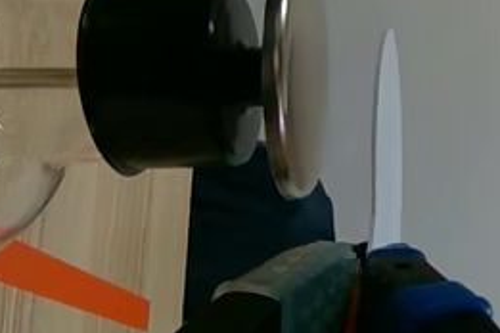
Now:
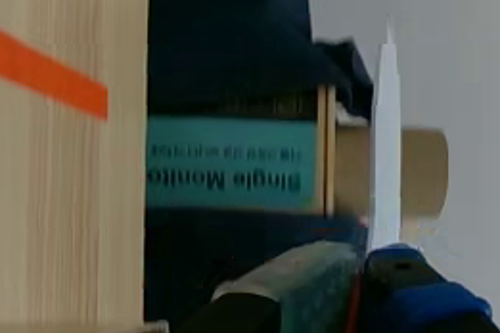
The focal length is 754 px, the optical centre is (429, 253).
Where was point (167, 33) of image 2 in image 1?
[205, 246]
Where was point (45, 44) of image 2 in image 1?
[100, 269]
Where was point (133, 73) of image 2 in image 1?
[174, 285]
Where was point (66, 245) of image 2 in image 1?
out of view
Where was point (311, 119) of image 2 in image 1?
hidden
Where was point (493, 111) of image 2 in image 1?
out of view
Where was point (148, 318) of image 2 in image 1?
out of view
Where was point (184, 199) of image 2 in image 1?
out of view
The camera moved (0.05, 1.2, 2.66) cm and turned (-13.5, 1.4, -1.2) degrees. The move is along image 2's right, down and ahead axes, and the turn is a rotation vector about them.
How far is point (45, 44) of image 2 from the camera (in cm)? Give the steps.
Match in image 1: (100, 269)
Lens distortion: too large to triangulate
Depth ≈ 34.8 cm
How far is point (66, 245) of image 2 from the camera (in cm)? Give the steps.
Match in image 1: out of view, so can't triangulate
Depth ≈ 37.0 cm
